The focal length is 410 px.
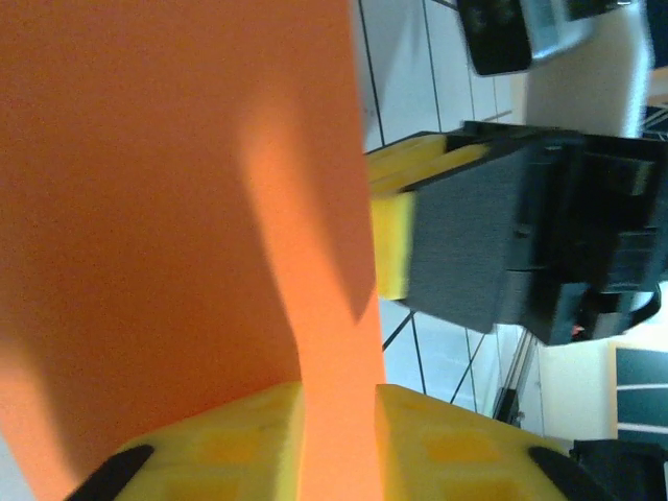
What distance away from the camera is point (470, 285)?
12.6 centimetres

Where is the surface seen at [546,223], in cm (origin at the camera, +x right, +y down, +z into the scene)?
(6.8, -0.9, 13.0)

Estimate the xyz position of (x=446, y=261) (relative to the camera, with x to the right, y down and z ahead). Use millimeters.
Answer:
(34, 3, 122)

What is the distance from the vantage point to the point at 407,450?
0.064m

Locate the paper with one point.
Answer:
[177, 209]

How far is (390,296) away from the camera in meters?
0.124

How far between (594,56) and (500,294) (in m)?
0.082

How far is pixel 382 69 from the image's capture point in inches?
9.32

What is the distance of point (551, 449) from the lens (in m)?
0.064

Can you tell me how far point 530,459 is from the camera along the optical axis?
61 millimetres

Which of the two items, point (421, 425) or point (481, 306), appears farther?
point (481, 306)

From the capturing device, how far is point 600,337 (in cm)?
13.0

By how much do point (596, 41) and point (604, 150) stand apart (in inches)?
1.39

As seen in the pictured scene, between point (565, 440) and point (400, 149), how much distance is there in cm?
77.6

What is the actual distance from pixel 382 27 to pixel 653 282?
193 mm

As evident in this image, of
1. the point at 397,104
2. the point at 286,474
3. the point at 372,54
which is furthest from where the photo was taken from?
the point at 397,104

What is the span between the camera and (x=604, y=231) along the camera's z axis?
0.116m
